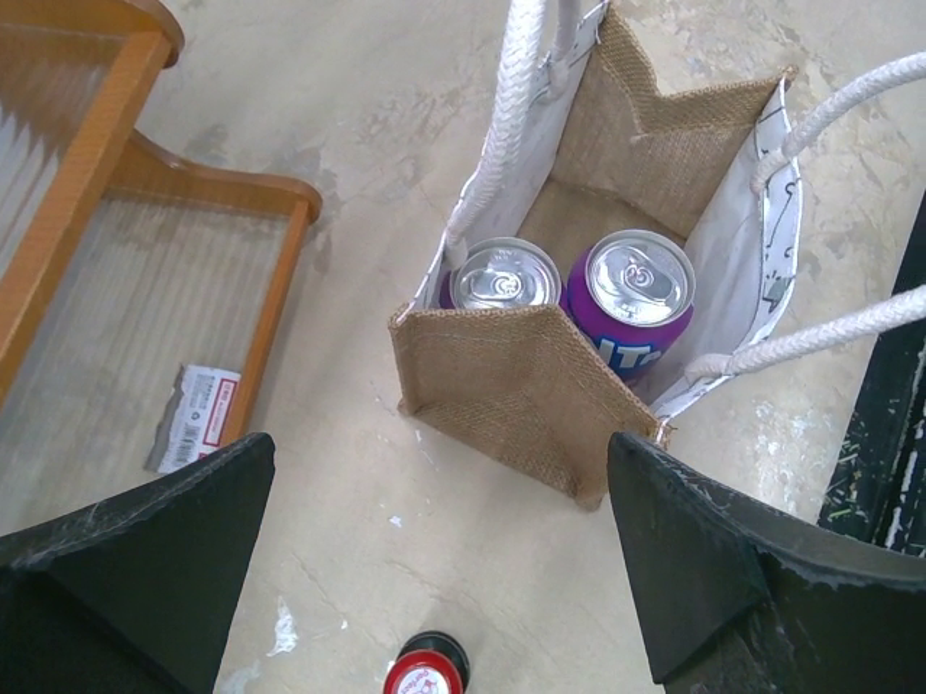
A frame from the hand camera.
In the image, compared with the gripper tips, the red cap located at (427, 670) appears lower.
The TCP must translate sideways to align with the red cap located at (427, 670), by 11 millimetres left.
